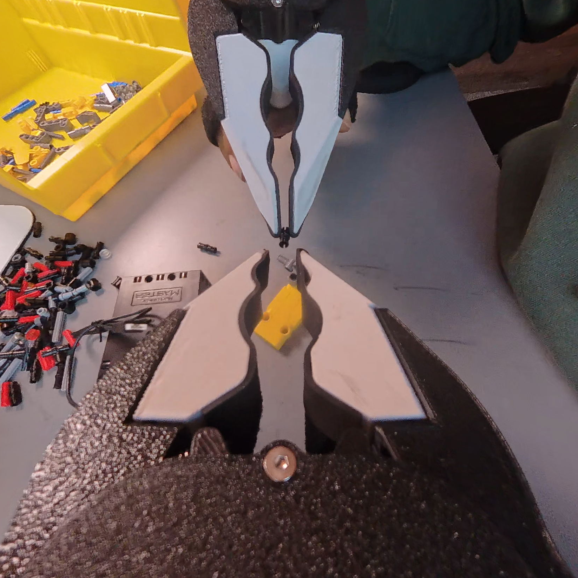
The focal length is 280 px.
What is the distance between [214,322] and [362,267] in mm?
146

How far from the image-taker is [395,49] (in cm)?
26.6

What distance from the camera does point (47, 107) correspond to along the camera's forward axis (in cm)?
32.7

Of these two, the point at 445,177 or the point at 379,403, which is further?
the point at 445,177

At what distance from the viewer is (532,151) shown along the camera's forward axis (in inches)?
8.85

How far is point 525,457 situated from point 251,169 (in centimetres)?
20.8

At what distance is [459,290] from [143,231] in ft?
0.839

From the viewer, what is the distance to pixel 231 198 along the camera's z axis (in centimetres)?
25.4

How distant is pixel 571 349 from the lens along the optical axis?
6.03 inches

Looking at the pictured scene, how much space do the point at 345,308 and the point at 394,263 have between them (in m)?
0.128

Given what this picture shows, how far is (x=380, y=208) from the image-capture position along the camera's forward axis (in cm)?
23.3

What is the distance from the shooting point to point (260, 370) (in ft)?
0.602

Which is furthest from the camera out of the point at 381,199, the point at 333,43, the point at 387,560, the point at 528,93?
the point at 528,93

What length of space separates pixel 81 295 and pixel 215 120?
165 millimetres

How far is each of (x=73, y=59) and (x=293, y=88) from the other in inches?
15.67

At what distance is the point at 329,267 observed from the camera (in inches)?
8.38

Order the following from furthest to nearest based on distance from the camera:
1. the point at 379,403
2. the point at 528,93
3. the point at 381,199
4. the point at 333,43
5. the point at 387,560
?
the point at 528,93 → the point at 381,199 → the point at 333,43 → the point at 379,403 → the point at 387,560

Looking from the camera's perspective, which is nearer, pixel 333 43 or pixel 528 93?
pixel 333 43

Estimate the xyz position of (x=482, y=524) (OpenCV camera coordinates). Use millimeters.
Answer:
(31, 37, 46)

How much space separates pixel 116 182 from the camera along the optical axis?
27.8 cm

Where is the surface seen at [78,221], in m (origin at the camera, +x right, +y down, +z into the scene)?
(-0.194, -0.063, 0.259)

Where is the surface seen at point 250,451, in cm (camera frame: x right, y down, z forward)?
(-2.2, 9.2, 16.2)

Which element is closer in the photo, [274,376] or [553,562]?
[553,562]
